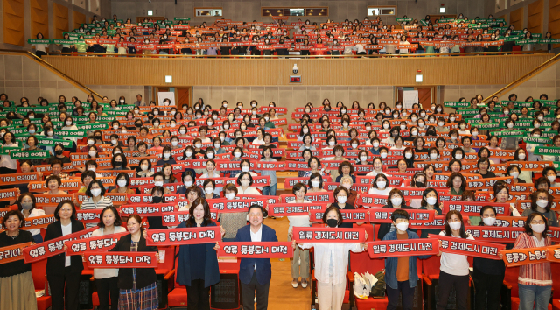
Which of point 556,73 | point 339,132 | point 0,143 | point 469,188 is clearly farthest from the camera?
point 556,73

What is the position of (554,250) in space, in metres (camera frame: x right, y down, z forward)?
(3.20, 1.11, 4.84)

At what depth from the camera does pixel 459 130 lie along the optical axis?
12.6 metres

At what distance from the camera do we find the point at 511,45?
18.6m

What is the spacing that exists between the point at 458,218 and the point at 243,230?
2713 millimetres

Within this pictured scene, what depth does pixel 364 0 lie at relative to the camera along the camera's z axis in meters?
25.8

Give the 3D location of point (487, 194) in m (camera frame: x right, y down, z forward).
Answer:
(3.49, 0.67, 6.99)

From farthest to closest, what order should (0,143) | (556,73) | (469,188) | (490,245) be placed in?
(556,73), (0,143), (469,188), (490,245)

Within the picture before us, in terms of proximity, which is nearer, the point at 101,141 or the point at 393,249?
the point at 393,249

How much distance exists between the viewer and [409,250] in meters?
5.06

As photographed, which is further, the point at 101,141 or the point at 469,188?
the point at 101,141

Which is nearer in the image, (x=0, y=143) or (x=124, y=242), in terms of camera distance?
(x=124, y=242)

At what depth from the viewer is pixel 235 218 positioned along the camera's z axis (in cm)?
634

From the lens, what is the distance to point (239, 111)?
47.2 feet

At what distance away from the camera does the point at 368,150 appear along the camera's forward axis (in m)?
10.8

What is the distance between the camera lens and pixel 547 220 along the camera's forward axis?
5551 mm

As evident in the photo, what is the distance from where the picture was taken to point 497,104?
1514 cm

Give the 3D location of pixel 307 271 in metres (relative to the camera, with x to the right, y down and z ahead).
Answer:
(0.43, 1.83, 6.51)

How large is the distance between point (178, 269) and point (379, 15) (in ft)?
78.2

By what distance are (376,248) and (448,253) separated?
3.17 feet

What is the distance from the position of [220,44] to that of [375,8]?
11.7 metres

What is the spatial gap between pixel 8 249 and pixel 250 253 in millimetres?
2848

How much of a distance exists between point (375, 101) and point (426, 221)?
1425 centimetres
